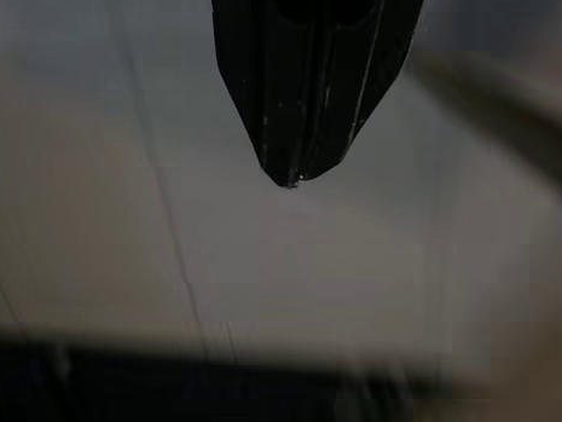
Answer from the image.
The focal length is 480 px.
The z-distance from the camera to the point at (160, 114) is 82.5 centimeters.
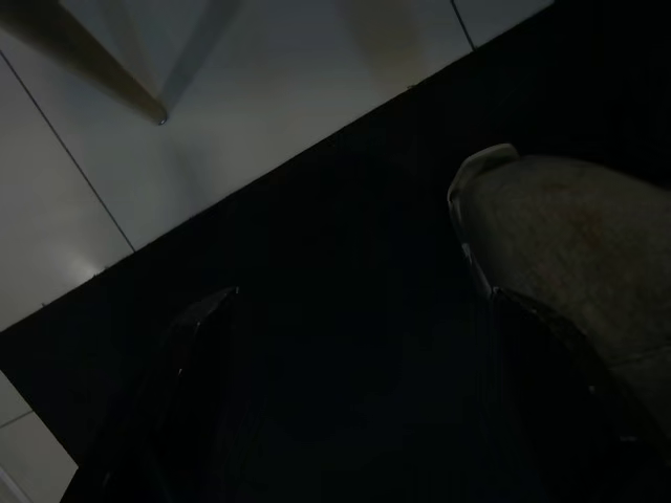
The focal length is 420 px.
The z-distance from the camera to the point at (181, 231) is 42.4 centimeters.
